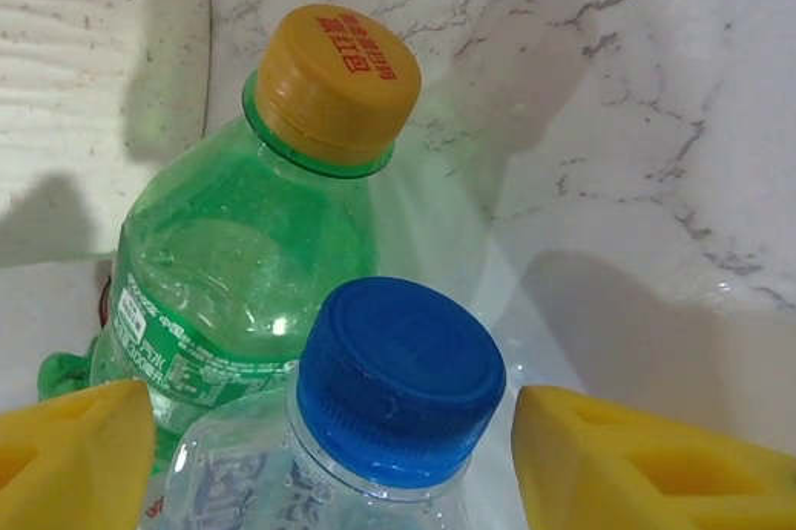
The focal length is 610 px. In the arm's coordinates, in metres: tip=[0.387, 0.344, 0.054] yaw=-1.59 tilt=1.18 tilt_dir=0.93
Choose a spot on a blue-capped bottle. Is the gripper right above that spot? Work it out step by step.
Blue-capped bottle: pixel (353, 454)
Going straight down, the gripper lands at: (334, 415)
Offset right in the image ≈ 0.006 m
Offset up in the image ≈ -0.004 m
Image right, in the arm's axes = (cos(yaw), sin(yaw)) = (cos(-1.59), sin(-1.59)) = (-0.019, -1.000)
Image up, in the arm's axes = (-sin(yaw), cos(yaw)) = (1.000, -0.019)
Move = offset right × image right + offset up × image up = 0.006 × (-0.019, -1.000) + (-0.004) × (1.000, -0.019) = (-0.004, -0.006) m
Target = tip + move = (0.387, 0.344) + (-0.004, -0.006) = (0.383, 0.338) m
Distance to move = √((-0.004)² + (-0.006)²) = 0.007 m
Lined up (within 0.02 m)? 0.007 < 0.02, so yes
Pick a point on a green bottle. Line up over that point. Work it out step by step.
Green bottle: pixel (241, 238)
Going straight down, the gripper lands at: (334, 415)
Offset right in the image ≈ -0.033 m
Offset up in the image ≈ 0.028 m
Image right, in the arm's axes = (cos(yaw), sin(yaw)) = (cos(-1.59), sin(-1.59)) = (-0.019, -1.000)
Image up, in the arm's axes = (-sin(yaw), cos(yaw)) = (1.000, -0.019)
Move = offset right × image right + offset up × image up = -0.033 × (-0.019, -1.000) + 0.028 × (1.000, -0.019) = (0.029, 0.032) m
Target = tip + move = (0.387, 0.344) + (0.029, 0.032) = (0.416, 0.376) m
Distance to move = √(0.029² + 0.032²) = 0.043 m
Lined up to begin with (within 0.02 m)? 0.043 ≥ 0.02, so no
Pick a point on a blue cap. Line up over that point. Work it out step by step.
Blue cap: pixel (401, 377)
Going straight down, the gripper lands at: (334, 415)
Offset right in the image ≈ 0.012 m
Offset up in the image ≈ 0.007 m
Image right, in the arm's axes = (cos(yaw), sin(yaw)) = (cos(-1.59), sin(-1.59)) = (-0.019, -1.000)
Image up, in the arm's axes = (-sin(yaw), cos(yaw)) = (1.000, -0.019)
Move = offset right × image right + offset up × image up = 0.012 × (-0.019, -1.000) + 0.007 × (1.000, -0.019) = (0.007, -0.012) m
Target = tip + move = (0.387, 0.344) + (0.007, -0.012) = (0.394, 0.332) m
Distance to move = √(0.007² + (-0.012)²) = 0.014 m
Lined up to begin with (within 0.02 m)? 0.014 < 0.02, so yes
